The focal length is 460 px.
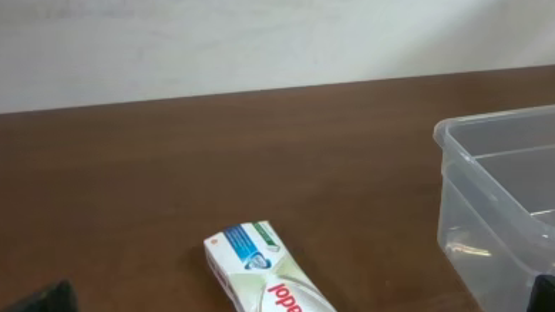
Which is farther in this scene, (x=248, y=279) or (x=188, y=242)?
(x=188, y=242)

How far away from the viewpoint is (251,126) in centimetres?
53.8

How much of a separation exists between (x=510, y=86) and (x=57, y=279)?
0.576 metres

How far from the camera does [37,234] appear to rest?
0.393 meters

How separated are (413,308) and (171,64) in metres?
0.423

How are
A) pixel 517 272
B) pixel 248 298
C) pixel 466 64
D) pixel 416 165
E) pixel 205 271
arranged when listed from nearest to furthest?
1. pixel 517 272
2. pixel 248 298
3. pixel 205 271
4. pixel 416 165
5. pixel 466 64

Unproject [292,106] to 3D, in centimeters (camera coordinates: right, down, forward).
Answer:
(2.0, -6.3, 58.3)

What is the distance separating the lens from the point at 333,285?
33.0cm

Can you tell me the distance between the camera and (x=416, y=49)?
62.9cm

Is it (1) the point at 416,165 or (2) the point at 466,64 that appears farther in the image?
(2) the point at 466,64

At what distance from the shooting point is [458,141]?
0.318 m

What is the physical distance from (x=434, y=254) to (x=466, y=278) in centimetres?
3.4

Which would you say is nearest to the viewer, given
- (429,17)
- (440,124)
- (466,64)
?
(440,124)

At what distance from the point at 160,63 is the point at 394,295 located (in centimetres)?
41.4

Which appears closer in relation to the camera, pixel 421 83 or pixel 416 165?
pixel 416 165

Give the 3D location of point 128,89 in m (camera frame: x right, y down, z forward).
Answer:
(-0.189, -0.086, 0.602)

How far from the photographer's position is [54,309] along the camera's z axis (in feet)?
0.296

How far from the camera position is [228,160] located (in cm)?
47.9

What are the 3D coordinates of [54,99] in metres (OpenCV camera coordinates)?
(-0.279, -0.072, 0.595)

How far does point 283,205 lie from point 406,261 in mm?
117

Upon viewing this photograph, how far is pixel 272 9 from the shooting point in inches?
22.64

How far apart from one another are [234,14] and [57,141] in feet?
0.825

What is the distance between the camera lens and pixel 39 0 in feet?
1.751
